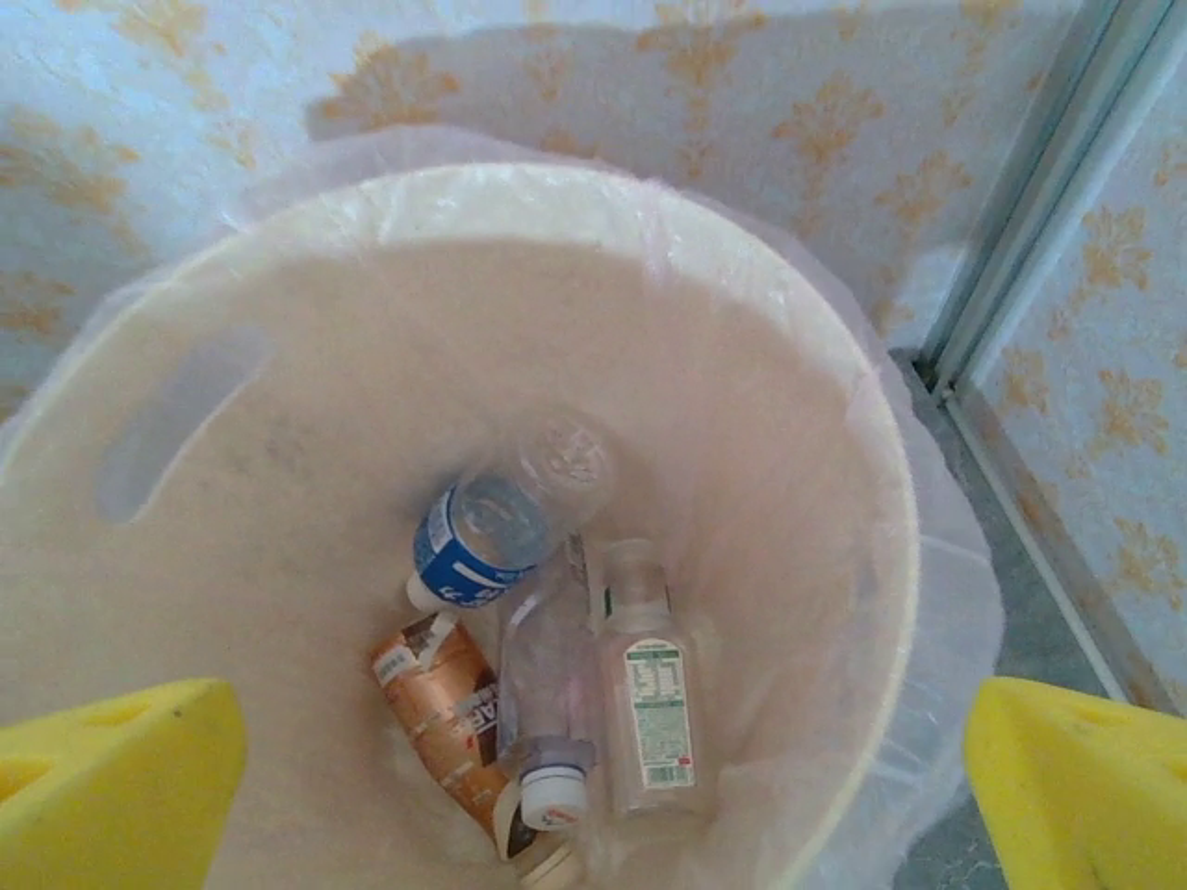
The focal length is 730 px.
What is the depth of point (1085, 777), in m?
0.07
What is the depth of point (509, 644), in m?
0.41
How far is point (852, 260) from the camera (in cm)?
47.4
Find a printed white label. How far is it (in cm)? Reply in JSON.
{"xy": [657, 685], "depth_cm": 39.6}
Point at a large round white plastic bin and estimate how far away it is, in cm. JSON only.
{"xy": [357, 338], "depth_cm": 31.0}
